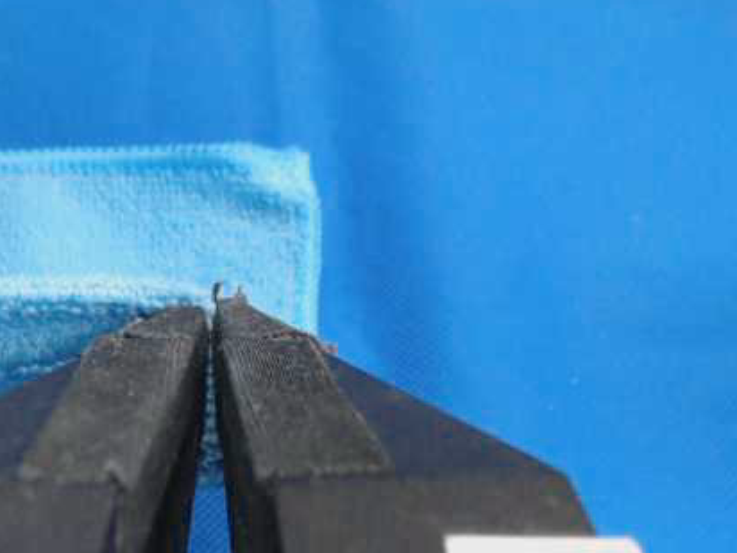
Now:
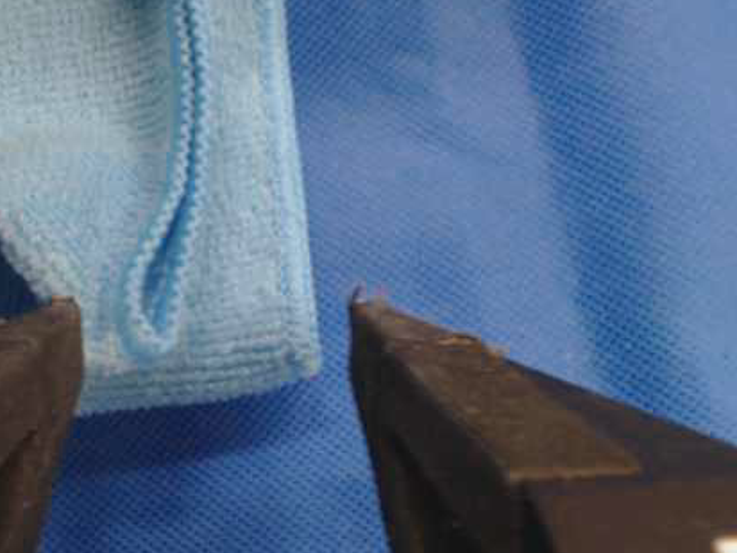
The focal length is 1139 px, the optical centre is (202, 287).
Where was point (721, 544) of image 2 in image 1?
on the gripper
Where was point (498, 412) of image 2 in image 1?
on the gripper
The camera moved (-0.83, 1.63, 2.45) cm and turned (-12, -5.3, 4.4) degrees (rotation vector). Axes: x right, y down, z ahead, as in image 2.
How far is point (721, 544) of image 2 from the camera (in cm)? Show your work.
Match in image 1: it moves with the camera, so can't triangulate
Estimated depth ~ 7.5 cm
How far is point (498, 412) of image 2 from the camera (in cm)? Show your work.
Match in image 1: it moves with the camera, so can't triangulate
Estimated depth ~ 10.1 cm
